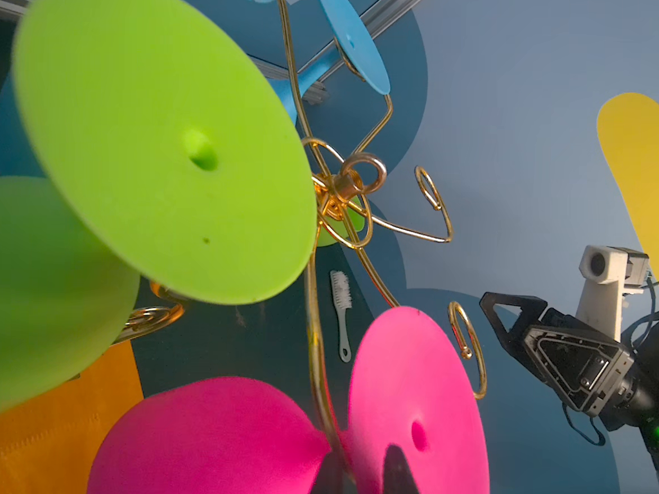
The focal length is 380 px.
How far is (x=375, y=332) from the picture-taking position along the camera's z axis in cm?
11.1

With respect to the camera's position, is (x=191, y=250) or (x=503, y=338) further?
(x=503, y=338)

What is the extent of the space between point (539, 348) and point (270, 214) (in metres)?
0.334

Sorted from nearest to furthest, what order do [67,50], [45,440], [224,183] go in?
[67,50]
[224,183]
[45,440]

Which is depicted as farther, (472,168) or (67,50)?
(472,168)

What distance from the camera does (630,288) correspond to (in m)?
0.325

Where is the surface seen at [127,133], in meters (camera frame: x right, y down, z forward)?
(-0.038, -0.021, 0.076)

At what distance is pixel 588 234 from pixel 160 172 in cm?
73.7

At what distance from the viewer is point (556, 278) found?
0.666m

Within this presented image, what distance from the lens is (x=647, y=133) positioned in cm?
55.9

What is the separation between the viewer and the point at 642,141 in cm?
56.4

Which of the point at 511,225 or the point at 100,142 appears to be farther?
the point at 511,225

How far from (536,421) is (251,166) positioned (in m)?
0.835

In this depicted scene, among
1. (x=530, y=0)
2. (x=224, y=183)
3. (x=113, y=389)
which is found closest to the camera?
(x=224, y=183)

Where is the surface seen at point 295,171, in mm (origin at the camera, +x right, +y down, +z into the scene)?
(-10, -21, 115)

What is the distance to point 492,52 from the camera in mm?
642

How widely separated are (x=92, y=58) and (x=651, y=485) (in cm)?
96.5

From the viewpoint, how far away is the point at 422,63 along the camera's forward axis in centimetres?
70.4

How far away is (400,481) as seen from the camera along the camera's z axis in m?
0.080

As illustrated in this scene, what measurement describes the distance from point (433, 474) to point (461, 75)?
705mm

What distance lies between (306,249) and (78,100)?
0.058 meters

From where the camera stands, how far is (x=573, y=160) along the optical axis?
616mm

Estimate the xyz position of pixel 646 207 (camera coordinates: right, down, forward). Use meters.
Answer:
(0.529, -0.060, 0.579)
